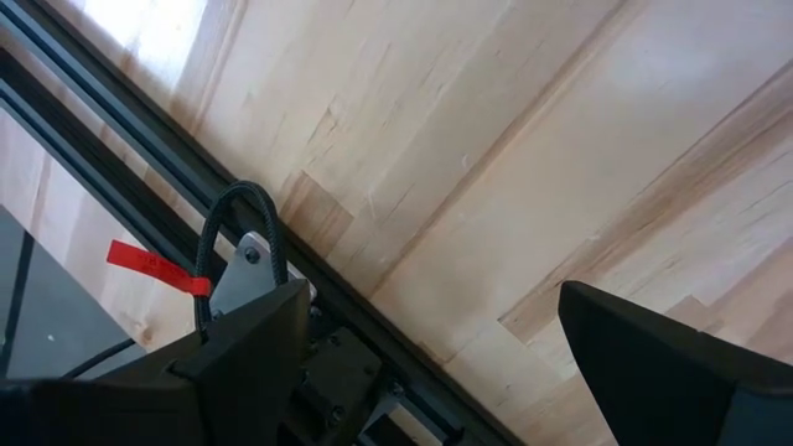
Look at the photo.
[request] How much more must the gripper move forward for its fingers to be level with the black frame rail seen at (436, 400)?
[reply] Only counting the approach direction, the black frame rail seen at (436, 400) is forward of the fingertip plane by 6.5 centimetres.
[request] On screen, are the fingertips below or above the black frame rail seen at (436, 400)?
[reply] The fingertips appear above the black frame rail seen at (436, 400) in the image.
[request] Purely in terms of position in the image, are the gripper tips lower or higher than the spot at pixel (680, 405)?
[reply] In the image, the gripper tips appear higher than the spot at pixel (680, 405).
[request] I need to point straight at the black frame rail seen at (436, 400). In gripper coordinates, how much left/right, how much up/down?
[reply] In gripper coordinates, pointing the fingers straight at the black frame rail seen at (436, 400) calls for a shift of 0.8 centimetres right and 9.8 centimetres down.
